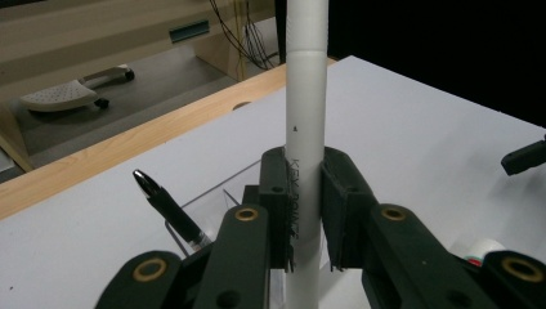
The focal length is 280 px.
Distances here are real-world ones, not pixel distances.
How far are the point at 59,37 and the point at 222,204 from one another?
130.6 centimetres

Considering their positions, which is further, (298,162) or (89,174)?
(89,174)

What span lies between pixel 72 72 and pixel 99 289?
128.0 centimetres

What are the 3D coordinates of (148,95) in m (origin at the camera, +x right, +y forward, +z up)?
(-0.762, 1.702, 0.360)

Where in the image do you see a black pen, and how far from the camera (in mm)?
[169,207], 160 mm

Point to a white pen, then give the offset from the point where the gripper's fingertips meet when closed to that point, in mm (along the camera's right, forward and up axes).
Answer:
[305, 121], offset (1, -25, 18)

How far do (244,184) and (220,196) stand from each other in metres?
0.019

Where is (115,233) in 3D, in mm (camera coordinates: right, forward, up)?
(-160, 281, -80)

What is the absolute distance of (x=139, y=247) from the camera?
26.9cm

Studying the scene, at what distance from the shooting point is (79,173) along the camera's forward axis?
14.79 inches

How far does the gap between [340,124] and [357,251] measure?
1.123ft

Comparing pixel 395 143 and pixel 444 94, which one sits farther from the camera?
pixel 444 94

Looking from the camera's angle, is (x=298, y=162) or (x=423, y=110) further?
(x=423, y=110)

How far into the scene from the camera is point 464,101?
0.433 metres

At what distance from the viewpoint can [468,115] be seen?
408 mm

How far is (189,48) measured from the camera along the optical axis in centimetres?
223.0

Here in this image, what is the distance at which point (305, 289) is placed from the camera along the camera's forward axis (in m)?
0.103

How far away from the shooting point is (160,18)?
132.8 cm

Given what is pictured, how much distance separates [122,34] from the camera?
1.252m
